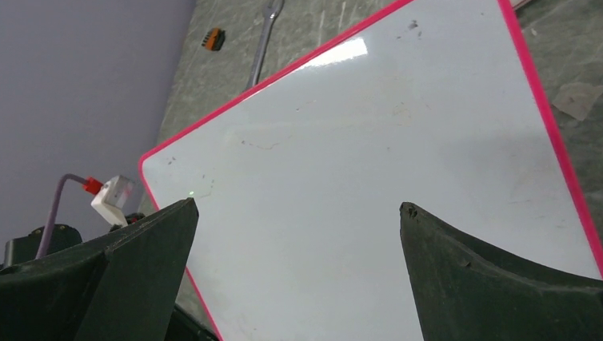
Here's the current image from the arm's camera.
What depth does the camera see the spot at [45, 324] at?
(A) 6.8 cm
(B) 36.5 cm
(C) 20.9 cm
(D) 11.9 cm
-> (A)
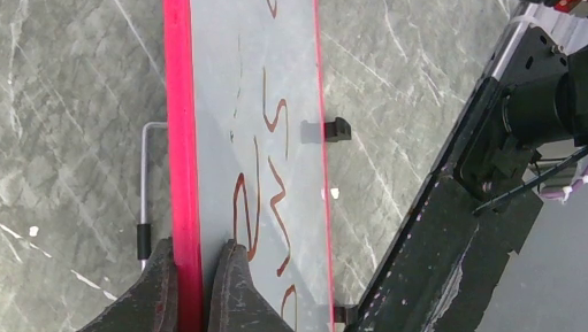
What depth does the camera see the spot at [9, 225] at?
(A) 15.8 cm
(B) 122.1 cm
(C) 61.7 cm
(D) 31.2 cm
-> (D)
